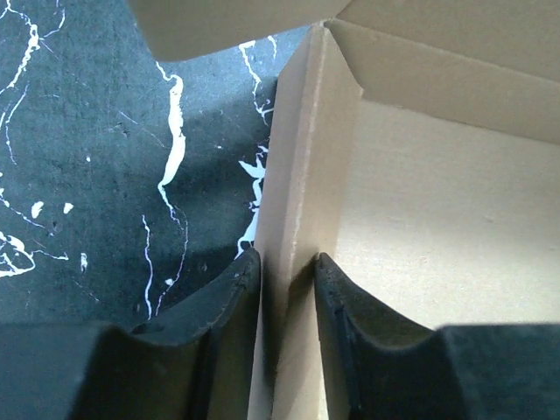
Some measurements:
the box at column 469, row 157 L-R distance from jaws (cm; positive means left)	-9.7
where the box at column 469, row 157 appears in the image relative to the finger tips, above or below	above
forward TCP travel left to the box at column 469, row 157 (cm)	7.0
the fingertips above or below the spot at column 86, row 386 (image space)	above
